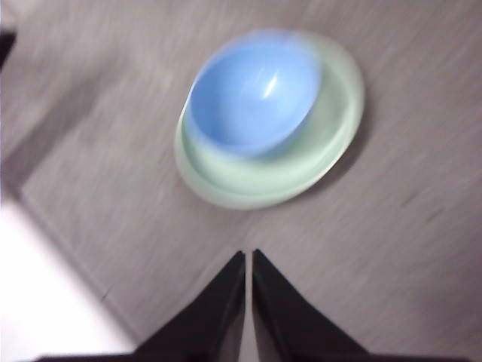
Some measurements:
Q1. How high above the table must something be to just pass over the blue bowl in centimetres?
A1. 5.7 cm

